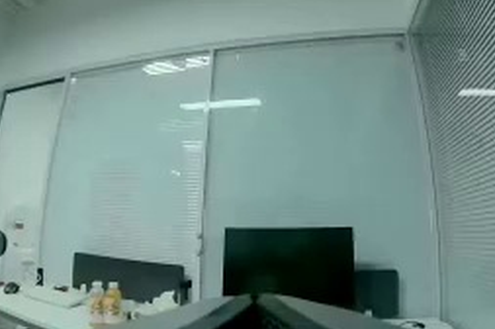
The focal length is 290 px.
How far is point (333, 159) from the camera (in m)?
1.487
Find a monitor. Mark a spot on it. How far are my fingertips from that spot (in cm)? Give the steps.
Where the fingertips would meet: pixel (245, 296), depth ≈ 10.7 cm
Monitor: pixel (288, 265), depth ≈ 124.8 cm
Ahead = object depth - fingertip depth = 124.8 - 10.7 = 114.1 cm
Right of the fingertips ≈ 11.5 cm
Down from the fingertips ≈ 42.1 cm
Straight-line distance = √(ahead² + right² + down²) = √(114.1² + 11.5² + 42.1²) = 122.2 cm
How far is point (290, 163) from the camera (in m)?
1.526
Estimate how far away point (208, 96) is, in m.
1.711
